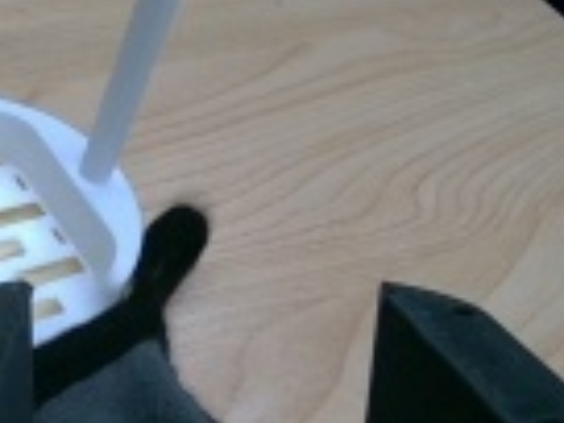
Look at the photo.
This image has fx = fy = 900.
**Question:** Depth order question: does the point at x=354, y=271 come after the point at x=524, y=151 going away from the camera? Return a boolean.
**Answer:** false

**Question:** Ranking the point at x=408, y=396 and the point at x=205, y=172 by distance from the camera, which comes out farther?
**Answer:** the point at x=205, y=172

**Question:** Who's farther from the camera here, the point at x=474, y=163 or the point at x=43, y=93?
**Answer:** the point at x=474, y=163

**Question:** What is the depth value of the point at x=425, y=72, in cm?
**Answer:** ~35.7 centimeters

